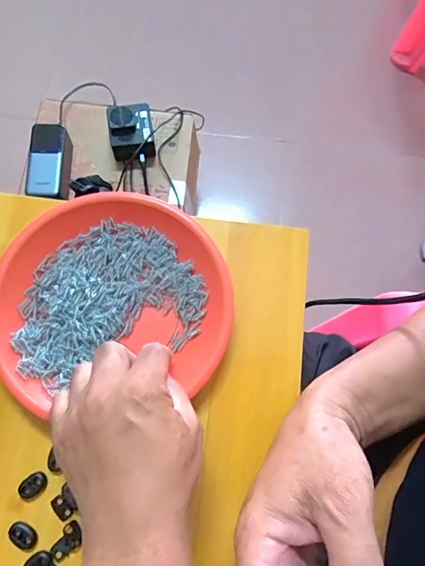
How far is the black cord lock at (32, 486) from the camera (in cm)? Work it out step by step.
Edge pixels: (19, 497), (46, 476)
True span ~ 2.6 cm
Apparent span = sqrt((46 - 19)**2 + (497 - 476)**2) = 34 px
Focal length ~ 400 px
Distance = focal length * true span / apparent span = 400 * 2.6 / 34 = 30.6 cm
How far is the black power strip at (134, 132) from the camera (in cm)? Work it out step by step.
Edge pixels: (117, 106), (124, 162)
True span ~ 9.5 cm
Apparent span = sqrt((124 - 117)**2 + (162 - 106)**2) = 56 px
Distance = focal length * true span / apparent span = 400 * 9.5 / 56 = 67.9 cm
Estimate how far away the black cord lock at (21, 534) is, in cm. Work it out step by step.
Edge pixels: (10, 526), (35, 545)
True span ~ 2.4 cm
Apparent span = sqrt((35 - 10)**2 + (545 - 526)**2) = 31 px
Distance = focal length * true span / apparent span = 400 * 2.4 / 31 = 31.0 cm
